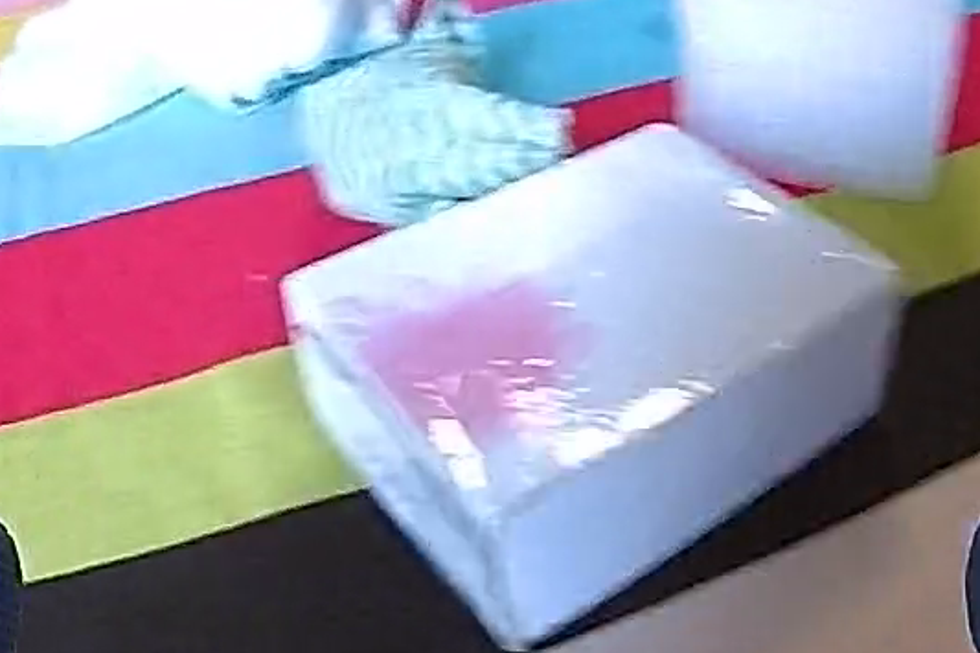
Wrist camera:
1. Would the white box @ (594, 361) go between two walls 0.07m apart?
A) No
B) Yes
A) No
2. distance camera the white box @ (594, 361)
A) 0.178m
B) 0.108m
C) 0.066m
A) 0.178m
